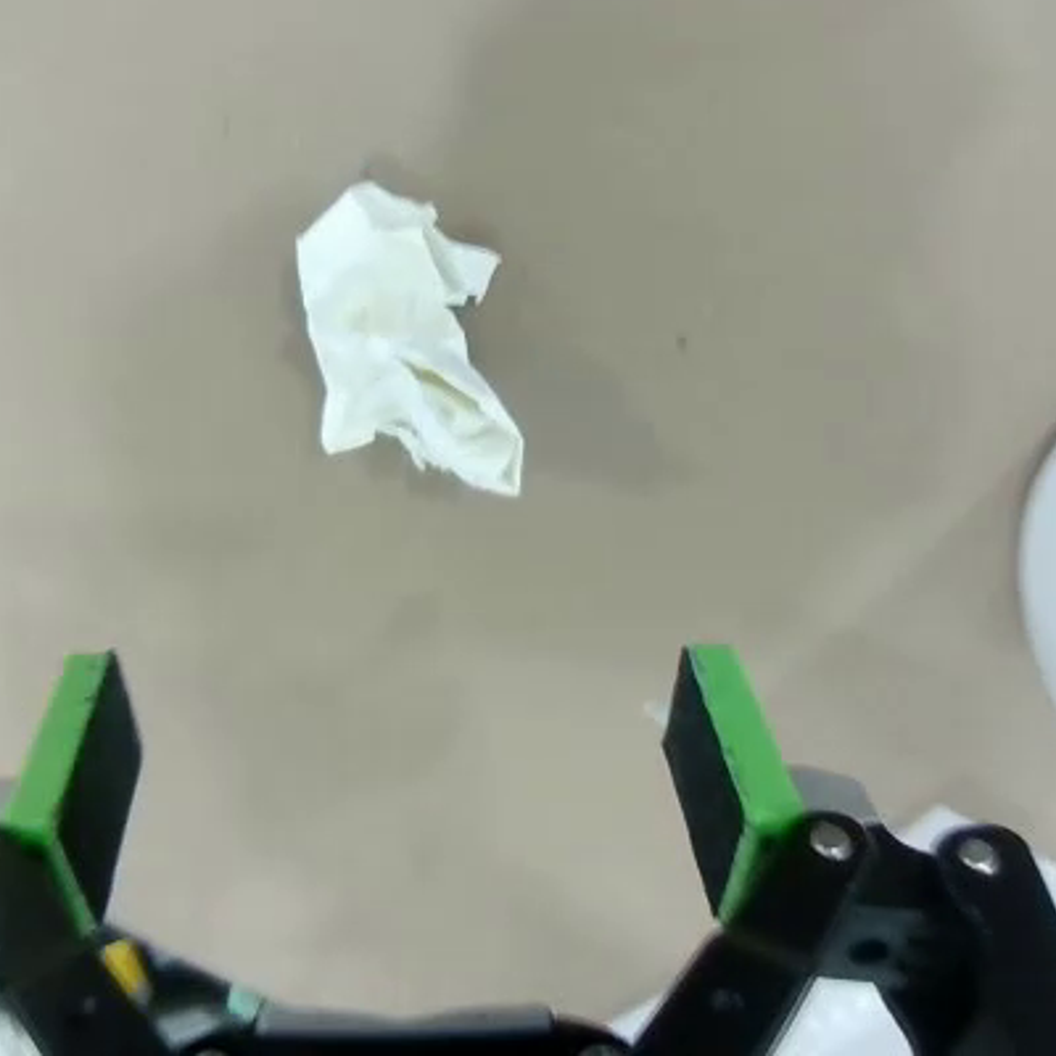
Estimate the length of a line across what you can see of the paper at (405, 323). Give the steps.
Physical span ~ 6.8 cm
Edge pixels: (388, 193), (424, 465)
Span in pixels = sqrt((424 - 388)**2 + (465 - 193)**2) = 274 px
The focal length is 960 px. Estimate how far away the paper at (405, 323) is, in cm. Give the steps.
Distance = focal length * physical span / span in pixels = 960 * 6.8 / 274 = 23.8 cm
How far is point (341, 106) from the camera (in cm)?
21.8
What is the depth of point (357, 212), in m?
0.213
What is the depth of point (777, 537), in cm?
26.2
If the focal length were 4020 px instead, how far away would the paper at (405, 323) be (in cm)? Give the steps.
Distance = focal length * physical span / span in pixels = 4020 * 6.8 / 274 = 99.8 cm
